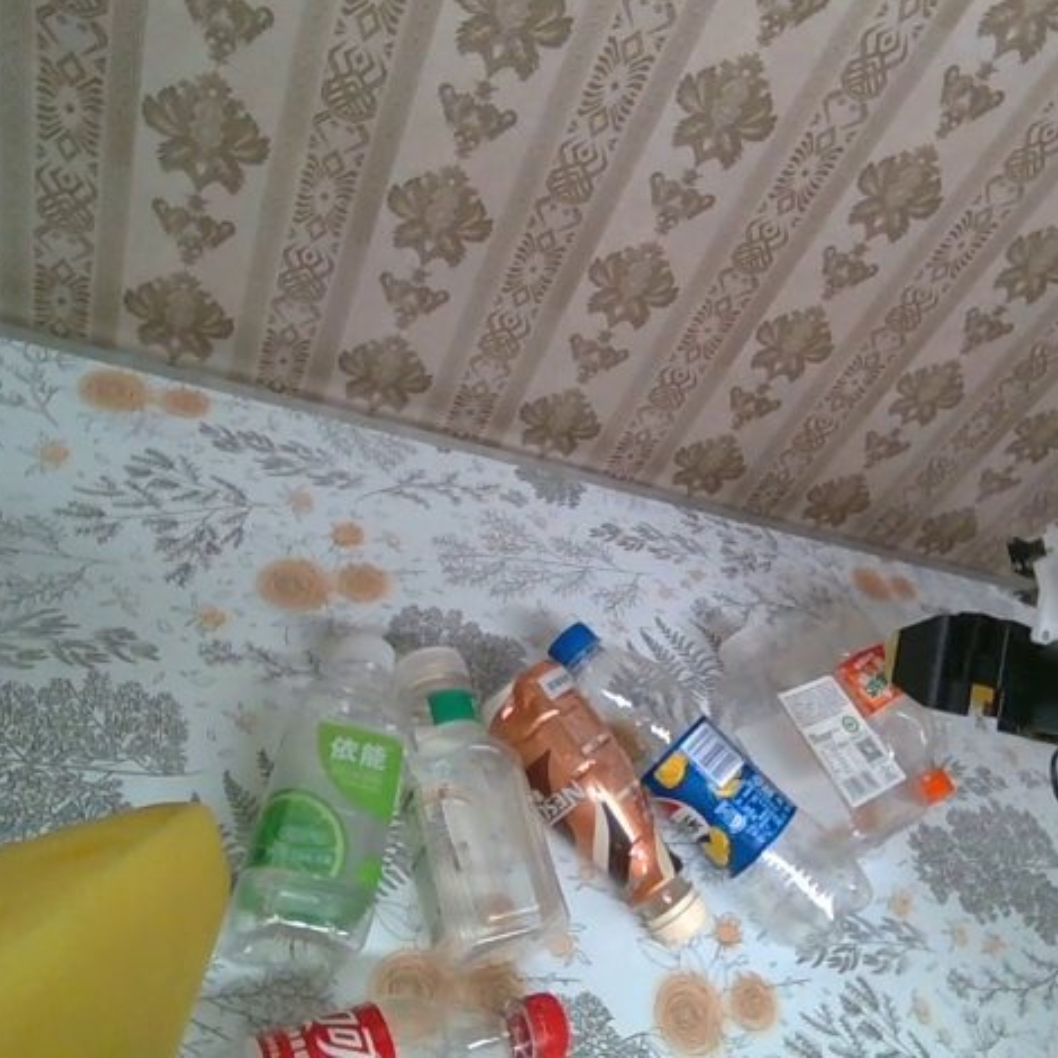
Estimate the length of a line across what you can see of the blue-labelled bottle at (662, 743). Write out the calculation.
Real size ≈ 22.9 cm
Edge pixels: (562, 637), (835, 926)
Size in the image = sqrt((835 - 562)^2 + (926 - 637)^2) = 398 px
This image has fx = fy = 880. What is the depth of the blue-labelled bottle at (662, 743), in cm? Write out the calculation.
Depth = focal length * real size / size in the image = 880 * 22.9 / 398 = 50.6 cm
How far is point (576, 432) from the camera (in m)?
0.721
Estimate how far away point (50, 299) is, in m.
0.575
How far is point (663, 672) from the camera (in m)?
0.610
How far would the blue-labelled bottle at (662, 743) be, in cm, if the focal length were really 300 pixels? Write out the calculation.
Depth = focal length * real size / size in the image = 300 * 22.9 / 398 = 17.3 cm
